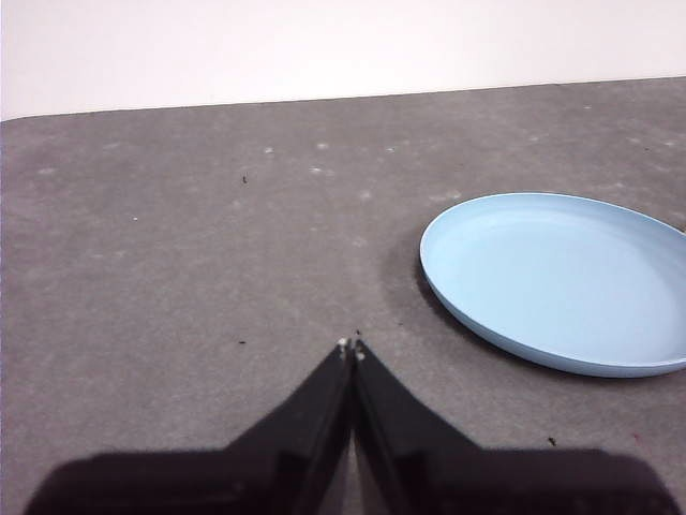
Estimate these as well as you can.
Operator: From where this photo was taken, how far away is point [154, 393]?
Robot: 0.271m.
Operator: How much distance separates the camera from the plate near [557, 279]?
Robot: 0.352m.
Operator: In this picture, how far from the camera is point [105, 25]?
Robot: 0.651m.
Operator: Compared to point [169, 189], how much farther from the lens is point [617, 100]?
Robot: 0.247m.
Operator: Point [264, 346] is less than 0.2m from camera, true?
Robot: No.
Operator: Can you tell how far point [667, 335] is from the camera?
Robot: 0.302m.
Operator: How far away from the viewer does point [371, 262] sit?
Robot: 0.380m.
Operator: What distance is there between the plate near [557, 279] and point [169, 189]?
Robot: 0.368m.
